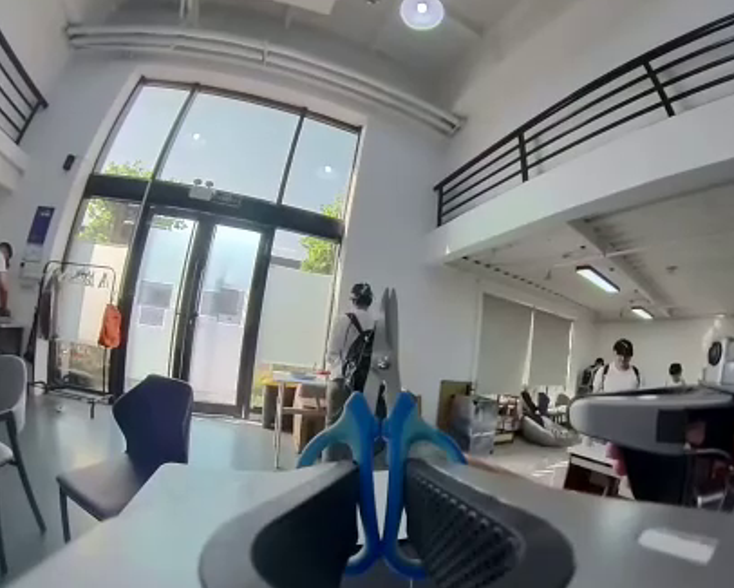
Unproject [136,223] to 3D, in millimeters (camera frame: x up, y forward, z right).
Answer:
(934, 2811, -2813)

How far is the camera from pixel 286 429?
9.541ft

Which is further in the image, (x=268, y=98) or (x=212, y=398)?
(x=268, y=98)

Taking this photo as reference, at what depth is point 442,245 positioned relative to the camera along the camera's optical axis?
3.787m

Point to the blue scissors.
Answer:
[384,489]

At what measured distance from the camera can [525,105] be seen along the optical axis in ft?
9.344

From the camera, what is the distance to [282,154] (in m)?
3.735

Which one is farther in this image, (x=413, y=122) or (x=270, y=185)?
(x=413, y=122)

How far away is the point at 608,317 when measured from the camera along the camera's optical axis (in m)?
4.964

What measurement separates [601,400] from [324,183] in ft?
13.823

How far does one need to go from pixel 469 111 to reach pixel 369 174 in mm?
1992

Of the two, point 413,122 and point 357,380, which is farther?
point 413,122

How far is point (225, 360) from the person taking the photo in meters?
3.083

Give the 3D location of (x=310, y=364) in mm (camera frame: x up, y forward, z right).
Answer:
(-911, 3446, -752)

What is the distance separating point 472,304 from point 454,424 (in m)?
1.988

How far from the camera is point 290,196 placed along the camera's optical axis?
3688mm

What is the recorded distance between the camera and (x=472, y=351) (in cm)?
428.3

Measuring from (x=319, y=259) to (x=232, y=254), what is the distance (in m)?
1.124
